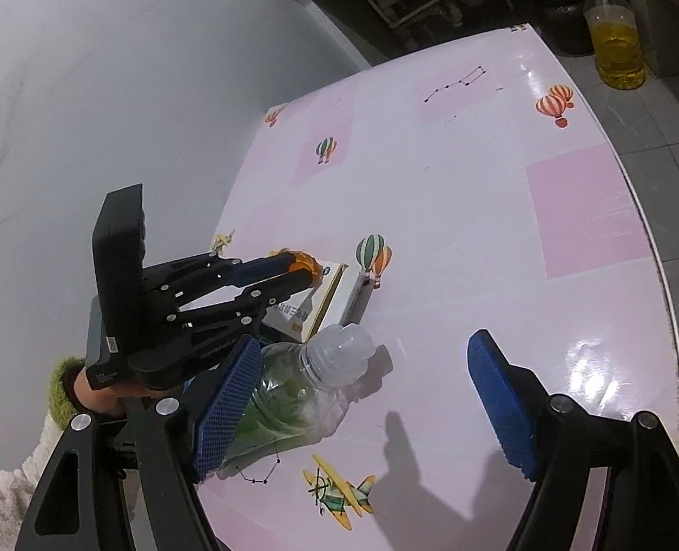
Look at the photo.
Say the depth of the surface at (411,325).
approximately 238 millimetres
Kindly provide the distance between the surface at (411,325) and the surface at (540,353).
approximately 97 millimetres
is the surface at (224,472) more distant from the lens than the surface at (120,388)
yes
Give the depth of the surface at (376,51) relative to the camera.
approximately 1112 millimetres
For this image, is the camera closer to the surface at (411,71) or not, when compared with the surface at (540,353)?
no
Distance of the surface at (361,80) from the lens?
approximately 468 millimetres
